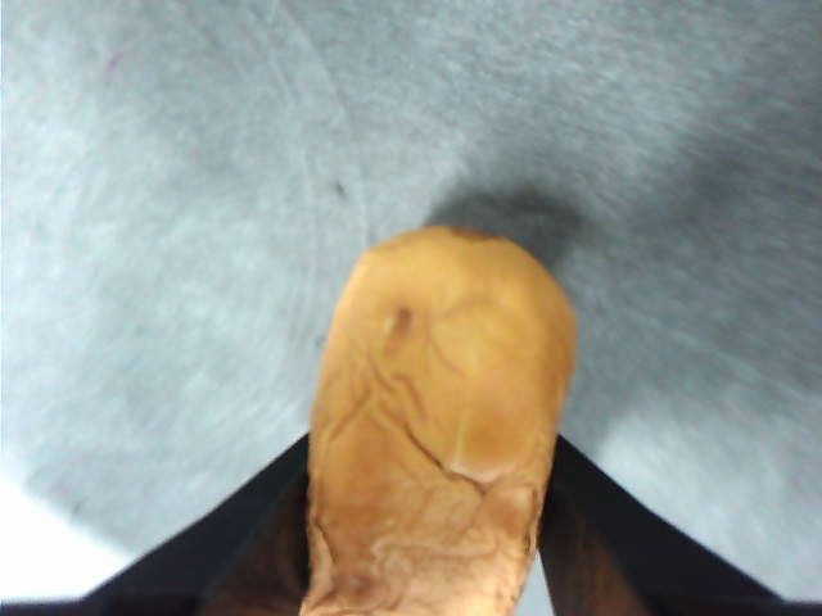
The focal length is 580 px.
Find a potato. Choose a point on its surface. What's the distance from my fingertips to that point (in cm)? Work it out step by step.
Where the fingertips would meet: pixel (425, 445), depth ≈ 12.3 cm
Potato: pixel (446, 371), depth ≈ 9.1 cm
Ahead = object depth - fingertip depth = 9.1 - 12.3 = -3.2 cm
Right of the fingertips ≈ 0.3 cm
Down from the fingertips ≈ -1.9 cm
Straight-line distance = √(ahead² + right² + down²) = √((-3.2)² + 0.3² + (-1.9)²) = 3.7 cm
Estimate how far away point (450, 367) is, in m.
0.09
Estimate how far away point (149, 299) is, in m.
0.16
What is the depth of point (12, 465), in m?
0.19
